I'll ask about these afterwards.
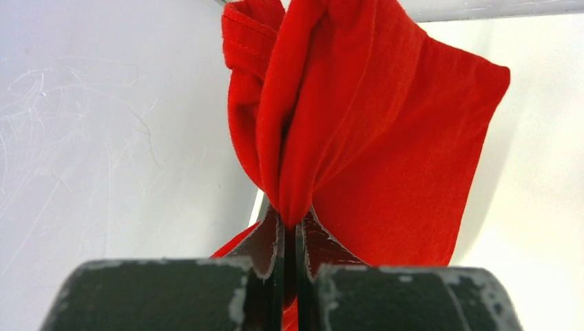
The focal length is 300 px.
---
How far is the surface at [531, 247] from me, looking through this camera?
about 28.4 cm
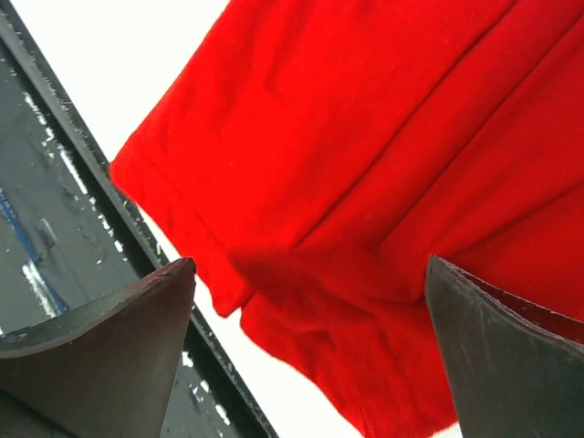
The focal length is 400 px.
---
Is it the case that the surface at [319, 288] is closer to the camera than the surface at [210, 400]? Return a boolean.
true
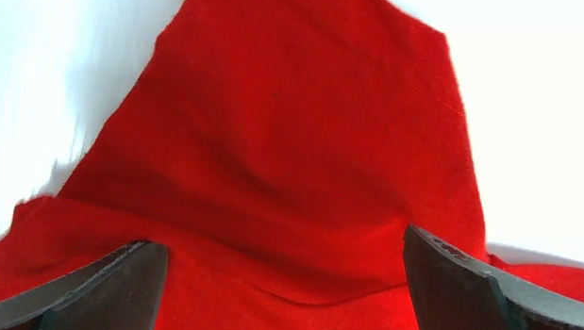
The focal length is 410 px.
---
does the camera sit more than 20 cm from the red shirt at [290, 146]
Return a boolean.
false
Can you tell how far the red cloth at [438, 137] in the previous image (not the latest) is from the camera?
about 15.4 cm
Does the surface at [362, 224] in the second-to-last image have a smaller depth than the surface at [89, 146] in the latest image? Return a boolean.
false
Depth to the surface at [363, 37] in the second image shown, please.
about 16.5 cm
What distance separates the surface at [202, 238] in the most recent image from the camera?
about 14.7 cm
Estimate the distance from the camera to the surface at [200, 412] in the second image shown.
about 20.8 cm
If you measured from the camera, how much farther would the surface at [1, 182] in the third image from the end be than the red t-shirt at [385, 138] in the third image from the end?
about 13.1 cm
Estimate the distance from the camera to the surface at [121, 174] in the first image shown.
about 39.5 cm
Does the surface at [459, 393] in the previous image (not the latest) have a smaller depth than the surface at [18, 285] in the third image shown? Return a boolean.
true
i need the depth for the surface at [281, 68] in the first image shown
about 10.3 cm
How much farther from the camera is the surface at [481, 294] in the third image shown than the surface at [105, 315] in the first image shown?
5.8 cm
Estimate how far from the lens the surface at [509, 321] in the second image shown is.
about 8.3 cm
